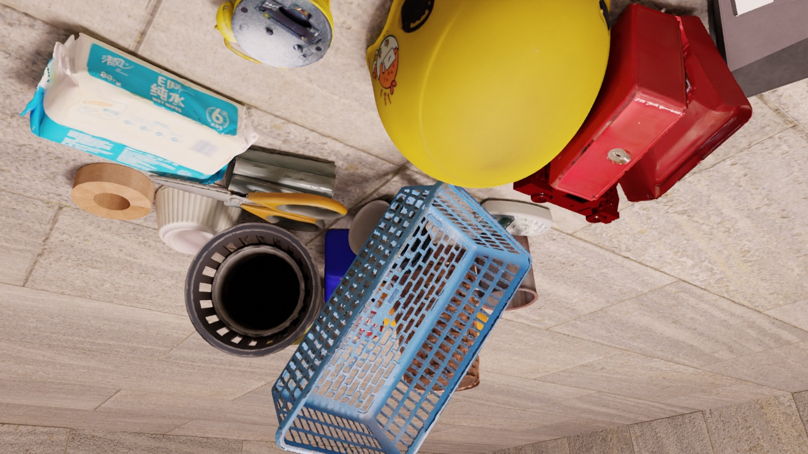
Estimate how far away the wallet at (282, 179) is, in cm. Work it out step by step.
Edge pixels: (231, 172), (333, 192)
Physical size ≈ 13.1 cm
Size in pixels = √((333 − 231)² + (192 − 172)²) = 104 px
Focal length ≈ 580 px
Depth = focal length × physical size / size in pixels = 580 × 13.1 / 104 = 73.1 cm
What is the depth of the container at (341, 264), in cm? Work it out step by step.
Edge pixels: (327, 230), (328, 299)
Physical size ≈ 10.8 cm
Size in pixels = √((328 − 327)² + (299 − 230)²) = 69 px
Depth = focal length × physical size / size in pixels = 580 × 10.8 / 69 = 90.8 cm
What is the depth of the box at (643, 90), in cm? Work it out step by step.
Edge pixels: (676, 16), (590, 201)
Physical size ≈ 19.7 cm
Size in pixels = √((676 − 590)² + (201 − 16)²) = 204 px
Depth = focal length × physical size / size in pixels = 580 × 19.7 / 204 = 56.0 cm
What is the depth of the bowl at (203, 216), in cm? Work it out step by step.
Edge pixels: (155, 195), (238, 217)
Physical size ≈ 11.7 cm
Size in pixels = √((238 − 155)² + (217 − 195)²) = 86 px
Depth = focal length × physical size / size in pixels = 580 × 11.7 / 86 = 78.9 cm
